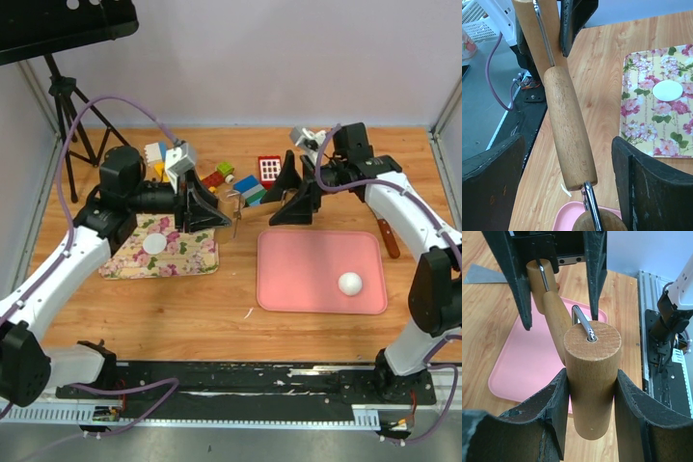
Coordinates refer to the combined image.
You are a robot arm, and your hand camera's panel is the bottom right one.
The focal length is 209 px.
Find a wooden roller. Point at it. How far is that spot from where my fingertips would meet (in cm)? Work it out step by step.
Where the fingertips would meet: at (592, 372), depth ≈ 14.9 cm
Wooden roller: at (593, 346), depth ≈ 10.9 cm
Forward = object depth − fingertip depth = 10.9 − 14.9 = -4.0 cm
Right of the fingertips ≈ 0.1 cm
Down from the fingertips ≈ -1.8 cm
Straight-line distance = √(forward² + right² + down²) = √((-4.0)² + 0.1² + (-1.8)²) = 4.4 cm
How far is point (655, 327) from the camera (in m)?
0.578
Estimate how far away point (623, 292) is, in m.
0.686
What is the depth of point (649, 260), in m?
0.755
